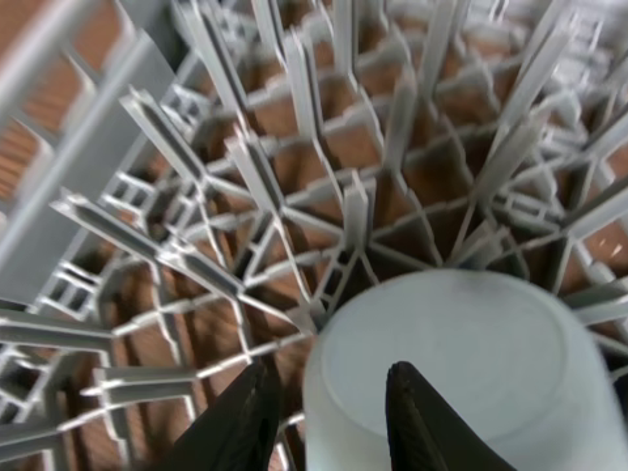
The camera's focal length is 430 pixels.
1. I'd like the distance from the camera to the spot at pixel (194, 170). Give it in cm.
24.7 cm
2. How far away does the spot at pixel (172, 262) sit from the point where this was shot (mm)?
164 mm
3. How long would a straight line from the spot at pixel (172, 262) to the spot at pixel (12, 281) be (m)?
0.114 m
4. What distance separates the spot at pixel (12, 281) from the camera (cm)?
21.8 cm
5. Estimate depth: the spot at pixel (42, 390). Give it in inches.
8.8 in
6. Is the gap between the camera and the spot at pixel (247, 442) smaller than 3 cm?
No
